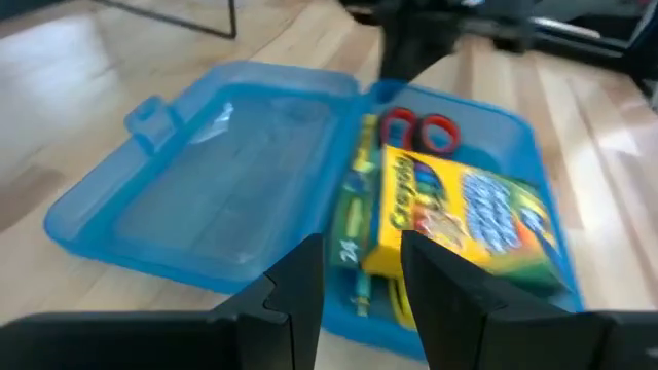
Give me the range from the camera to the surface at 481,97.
Around 38.0 centimeters.

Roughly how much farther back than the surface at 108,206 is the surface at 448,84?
Around 19.1 centimeters, I think.

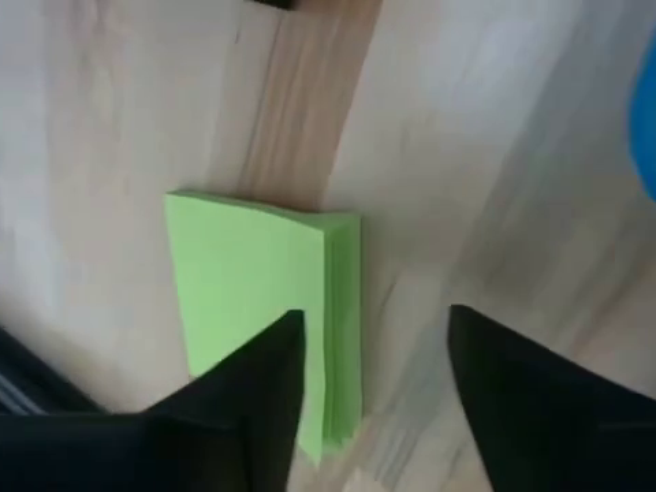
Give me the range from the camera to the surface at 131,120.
Around 17.2 centimeters.

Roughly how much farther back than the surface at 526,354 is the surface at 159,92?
Around 8.4 centimeters, I think.

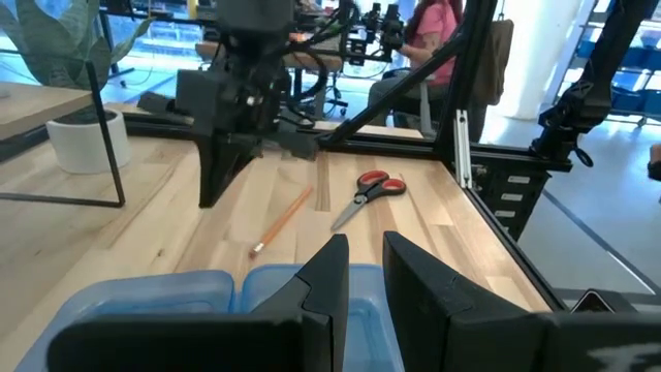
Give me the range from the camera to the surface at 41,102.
Around 31.7 centimeters.

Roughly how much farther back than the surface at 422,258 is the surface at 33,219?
Around 30.7 centimeters, I think.

